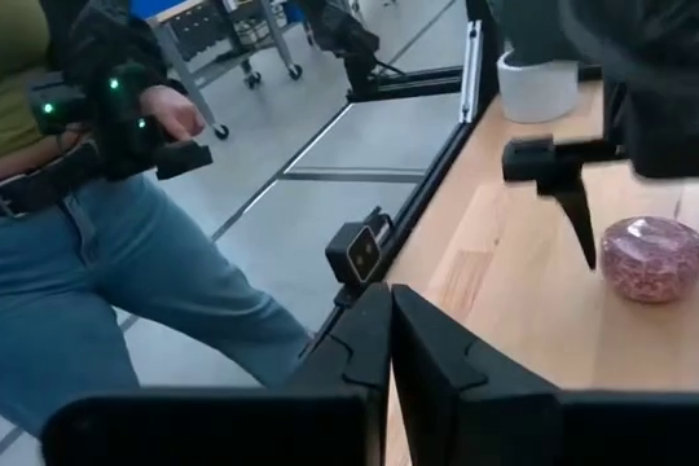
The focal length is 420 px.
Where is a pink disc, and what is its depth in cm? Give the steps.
Location: (650, 245)
Opposite edges: (653, 218), (653, 302)
Size in the image = 302 − 218 = 84 px
Actual size ≈ 6.2 cm
Depth = focal length × actual size ÷ size in the image = 420 × 6.2 ÷ 84 = 31.0 cm
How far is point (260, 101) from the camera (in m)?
3.916
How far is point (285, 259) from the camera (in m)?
1.919
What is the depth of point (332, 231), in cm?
198.0
